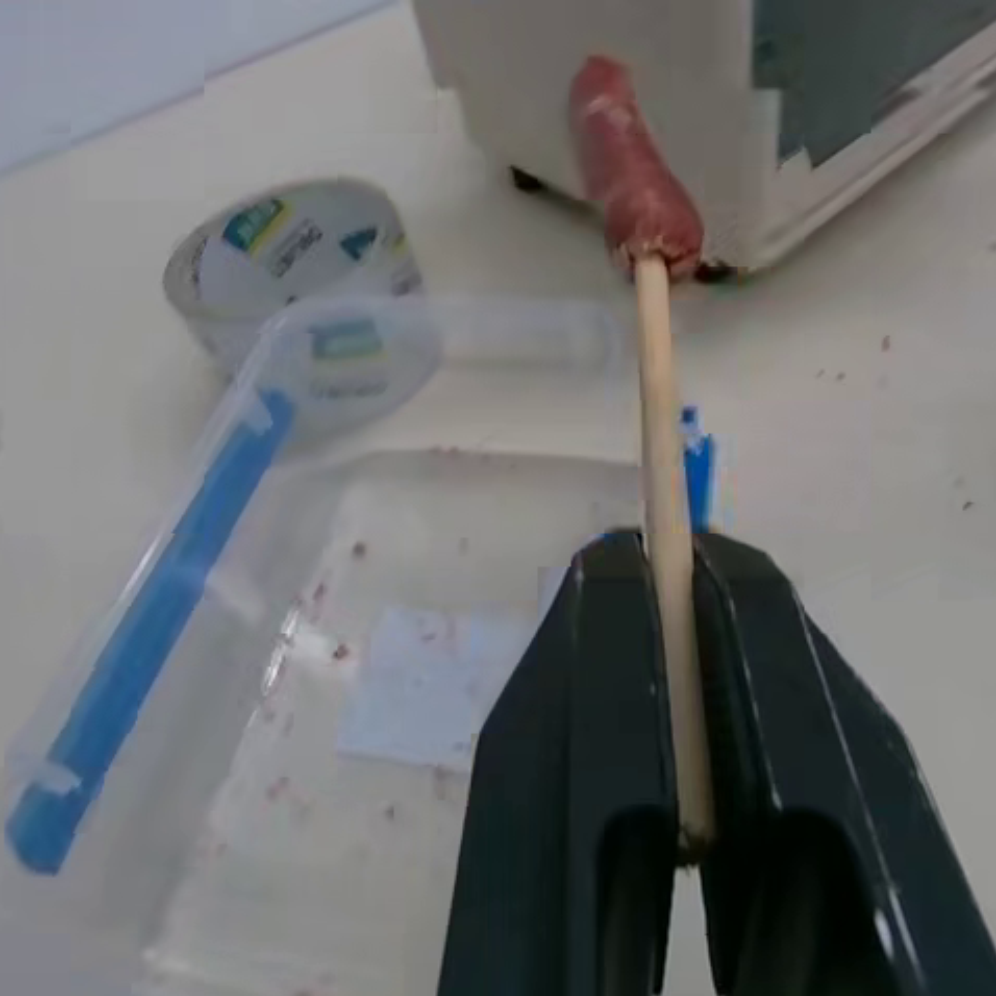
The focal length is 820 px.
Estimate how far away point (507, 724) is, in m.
0.067
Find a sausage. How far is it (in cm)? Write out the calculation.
Location: (630, 186)
Endpoints: (586, 192), (660, 154)
Apparent size = √((660 − 586)² + (192 − 154)²) = 83 px
Physical size ≈ 1.4 cm
Distance from the camera = focal length × physical size / apparent size = 820 × 1.4 / 83 = 13.8 cm
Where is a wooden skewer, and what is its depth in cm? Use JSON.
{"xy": [665, 480], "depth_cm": 9.3}
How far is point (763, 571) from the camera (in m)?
0.080
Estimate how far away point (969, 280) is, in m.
0.336
